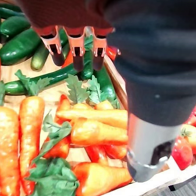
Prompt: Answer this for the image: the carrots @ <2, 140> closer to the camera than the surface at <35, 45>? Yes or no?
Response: Yes

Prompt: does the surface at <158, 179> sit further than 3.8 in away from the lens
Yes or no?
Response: Yes

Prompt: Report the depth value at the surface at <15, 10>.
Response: 43.7 cm

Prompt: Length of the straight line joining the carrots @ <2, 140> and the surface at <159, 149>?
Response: 19.3 cm

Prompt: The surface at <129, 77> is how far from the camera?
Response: 6.0 cm

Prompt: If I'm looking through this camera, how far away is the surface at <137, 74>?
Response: 5.8 cm

